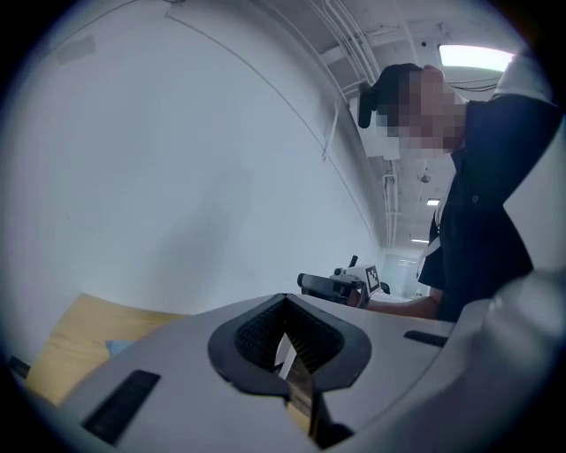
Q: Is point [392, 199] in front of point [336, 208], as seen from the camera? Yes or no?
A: no
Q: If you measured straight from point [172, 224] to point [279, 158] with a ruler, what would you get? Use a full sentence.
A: The direct distance between point [172, 224] and point [279, 158] works out to 0.66 meters.
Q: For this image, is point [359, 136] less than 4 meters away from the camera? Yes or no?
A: yes
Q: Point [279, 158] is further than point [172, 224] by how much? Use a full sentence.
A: Measured from the camera, point [279, 158] sits behind point [172, 224] by 0.33 meters.
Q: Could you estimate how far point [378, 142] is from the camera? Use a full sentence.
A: From where the picture was taken, point [378, 142] is about 1.34 meters away.
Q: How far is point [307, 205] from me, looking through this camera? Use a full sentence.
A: The z-distance from the camera to point [307, 205] is 0.98 meters.
